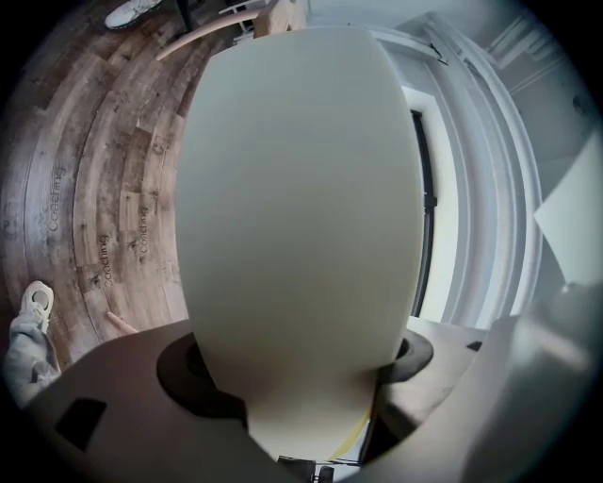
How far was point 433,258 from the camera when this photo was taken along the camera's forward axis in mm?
985

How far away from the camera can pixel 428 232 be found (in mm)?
1014

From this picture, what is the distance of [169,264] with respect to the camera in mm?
633

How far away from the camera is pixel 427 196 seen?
94.7cm
